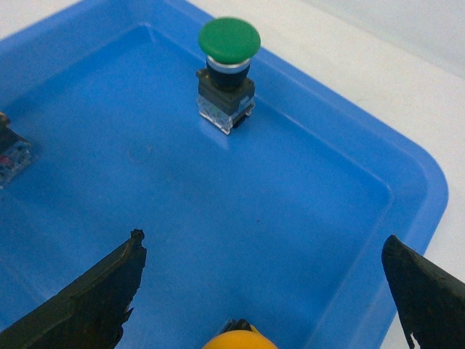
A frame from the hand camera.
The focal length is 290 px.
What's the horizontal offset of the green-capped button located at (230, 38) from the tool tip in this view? Left 0.6 inches
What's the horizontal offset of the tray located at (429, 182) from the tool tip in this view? Right 4.6 inches
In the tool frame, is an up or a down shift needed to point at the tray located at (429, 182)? Down
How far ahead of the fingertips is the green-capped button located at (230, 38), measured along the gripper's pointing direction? 4.5 inches
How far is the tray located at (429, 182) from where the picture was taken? 7.6 inches
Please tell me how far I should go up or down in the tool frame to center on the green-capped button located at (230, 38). Up 2.3 inches
